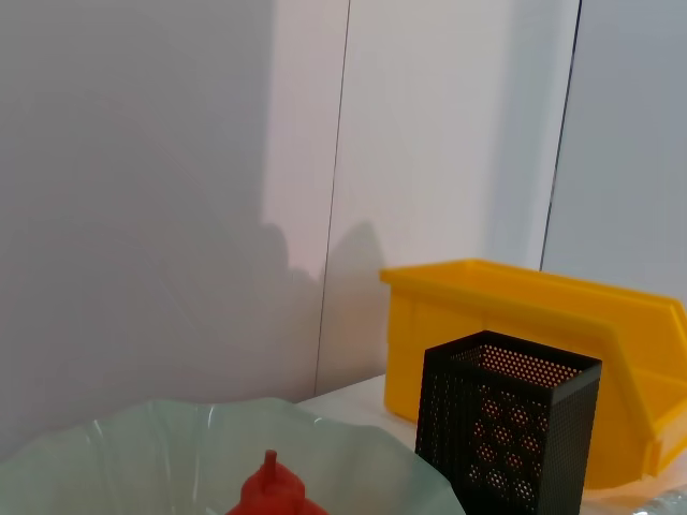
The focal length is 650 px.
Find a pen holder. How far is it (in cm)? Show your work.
Position in the image: (505, 438)
Endpoints: (419, 415), (590, 436)
Span in pixels = sqrt((590 - 419)**2 + (436 - 415)**2) = 172 px
Actual span ~ 9.2 cm
Depth = focal length * actual span / span in pixels = 650 * 9.2 / 172 = 34.8 cm
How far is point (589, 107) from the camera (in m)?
0.794
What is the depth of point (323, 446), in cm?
37.0
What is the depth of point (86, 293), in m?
0.415
